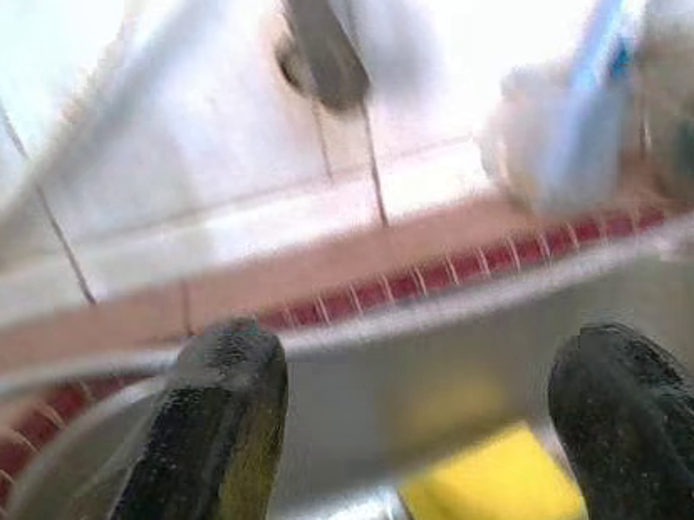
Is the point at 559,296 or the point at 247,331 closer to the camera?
the point at 247,331

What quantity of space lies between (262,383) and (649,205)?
14.39 inches

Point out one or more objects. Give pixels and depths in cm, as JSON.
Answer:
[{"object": "yellow sponge", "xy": [490, 500], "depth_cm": 39.0}]

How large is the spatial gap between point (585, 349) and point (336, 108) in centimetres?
25.2

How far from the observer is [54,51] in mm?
350

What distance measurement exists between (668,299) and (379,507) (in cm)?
21.4

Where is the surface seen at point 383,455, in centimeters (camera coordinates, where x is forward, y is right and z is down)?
(40.6, 2.2, 12.0)

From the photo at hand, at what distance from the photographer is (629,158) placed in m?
0.397

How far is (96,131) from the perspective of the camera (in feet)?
1.221

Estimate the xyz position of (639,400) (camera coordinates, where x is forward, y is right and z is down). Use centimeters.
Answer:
(7.4, 3.3, 1.6)

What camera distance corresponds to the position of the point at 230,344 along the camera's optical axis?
91mm

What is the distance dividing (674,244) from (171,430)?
1.178 feet

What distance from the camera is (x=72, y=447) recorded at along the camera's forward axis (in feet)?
1.061

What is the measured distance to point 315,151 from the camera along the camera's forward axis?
0.410 metres

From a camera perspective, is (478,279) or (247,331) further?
(478,279)

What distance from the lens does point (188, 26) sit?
1.179 feet

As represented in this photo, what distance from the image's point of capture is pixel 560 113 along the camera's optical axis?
36.9cm

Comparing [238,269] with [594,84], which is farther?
[238,269]
